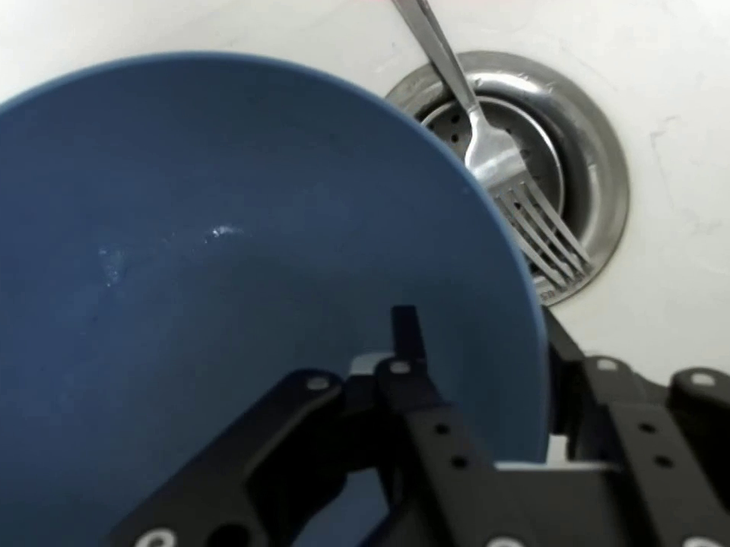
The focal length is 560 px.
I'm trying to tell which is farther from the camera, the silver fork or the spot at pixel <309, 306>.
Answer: silver fork
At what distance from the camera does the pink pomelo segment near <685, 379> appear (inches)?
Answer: not in this picture
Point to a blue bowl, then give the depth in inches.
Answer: <146, 265>, 7.2 inches
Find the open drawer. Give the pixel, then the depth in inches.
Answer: not in the image
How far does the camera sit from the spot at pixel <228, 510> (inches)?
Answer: 3.3
